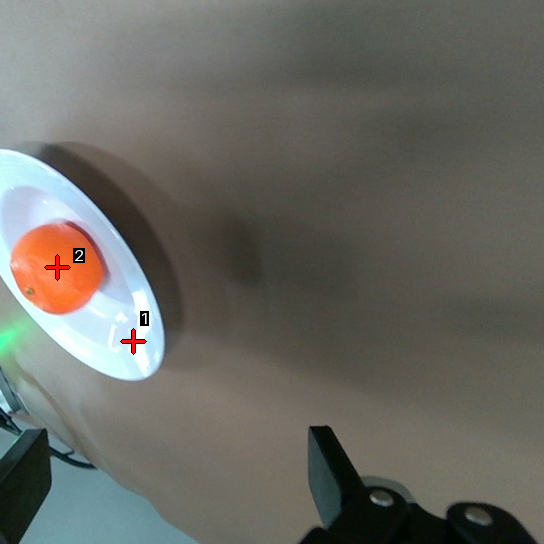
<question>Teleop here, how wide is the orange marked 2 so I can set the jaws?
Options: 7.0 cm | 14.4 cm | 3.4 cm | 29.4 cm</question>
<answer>7.0 cm</answer>
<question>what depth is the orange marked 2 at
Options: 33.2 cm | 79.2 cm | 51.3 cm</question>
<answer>33.2 cm</answer>
